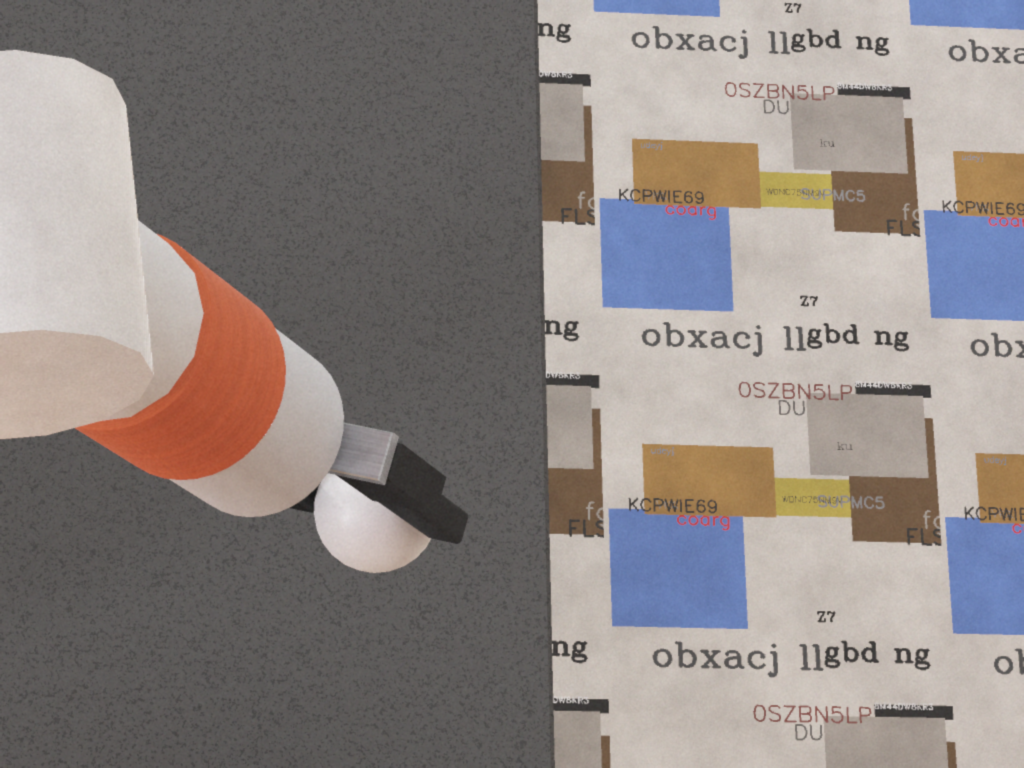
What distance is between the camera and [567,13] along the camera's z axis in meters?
2.270

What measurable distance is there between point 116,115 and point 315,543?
0.450 meters

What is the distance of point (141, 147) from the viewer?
4.665 feet

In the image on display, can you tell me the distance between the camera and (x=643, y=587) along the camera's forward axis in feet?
6.958

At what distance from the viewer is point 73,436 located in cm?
136.9

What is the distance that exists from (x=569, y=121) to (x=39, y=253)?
135.9 centimetres

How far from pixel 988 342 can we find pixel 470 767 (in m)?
0.951

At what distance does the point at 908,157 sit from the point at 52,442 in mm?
1010

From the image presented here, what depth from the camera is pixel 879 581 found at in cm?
214.1

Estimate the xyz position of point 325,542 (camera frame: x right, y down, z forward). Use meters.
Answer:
(-0.064, 0.054, 1.182)

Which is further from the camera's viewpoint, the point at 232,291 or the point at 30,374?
the point at 232,291

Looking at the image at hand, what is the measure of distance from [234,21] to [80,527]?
0.773 feet

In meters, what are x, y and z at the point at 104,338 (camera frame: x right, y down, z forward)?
(-0.106, -0.012, 0.898)

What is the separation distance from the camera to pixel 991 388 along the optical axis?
220.1cm

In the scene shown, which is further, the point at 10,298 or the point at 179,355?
the point at 179,355

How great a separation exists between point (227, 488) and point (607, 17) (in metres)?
1.253

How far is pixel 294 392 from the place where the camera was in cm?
105.2

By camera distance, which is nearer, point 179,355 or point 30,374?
point 30,374

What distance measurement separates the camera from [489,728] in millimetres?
1343

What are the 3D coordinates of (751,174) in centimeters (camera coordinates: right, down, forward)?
(15.6, -13.6, 224.0)

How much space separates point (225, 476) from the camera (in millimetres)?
1048
